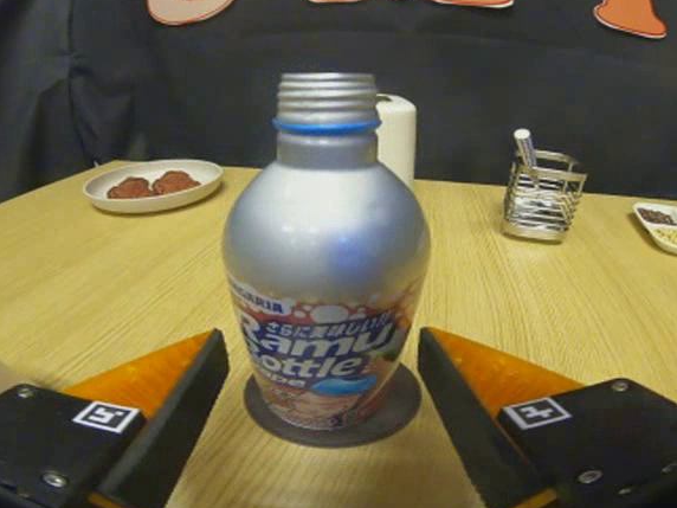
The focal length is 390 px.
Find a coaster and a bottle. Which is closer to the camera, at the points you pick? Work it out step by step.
Coaster: at (397, 412), depth ≈ 17.3 cm
Bottle: at (324, 262), depth ≈ 10.6 cm
Compare the depths: 10.6 < 17.3
Closer to the camera: bottle
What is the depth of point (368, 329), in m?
0.118
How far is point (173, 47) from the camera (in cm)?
75.3
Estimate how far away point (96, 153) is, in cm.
78.1
